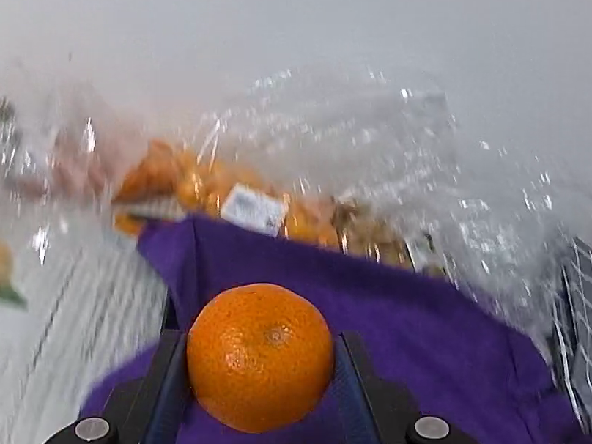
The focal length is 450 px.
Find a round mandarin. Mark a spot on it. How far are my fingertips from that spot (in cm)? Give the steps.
Where the fingertips would meet: pixel (260, 345), depth ≈ 13.1 cm
Round mandarin: pixel (250, 379), depth ≈ 10.3 cm
Forward = object depth - fingertip depth = 10.3 - 13.1 = -2.8 cm
Right of the fingertips ≈ -0.2 cm
Down from the fingertips ≈ 0.1 cm
Straight-line distance = √(forward² + right² + down²) = √((-2.8)² + (-0.2)² + 0.1²) = 2.8 cm
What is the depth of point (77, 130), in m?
0.35
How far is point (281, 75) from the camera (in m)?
0.44
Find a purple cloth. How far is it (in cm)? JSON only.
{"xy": [415, 313], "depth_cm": 40.1}
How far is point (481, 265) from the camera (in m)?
0.43
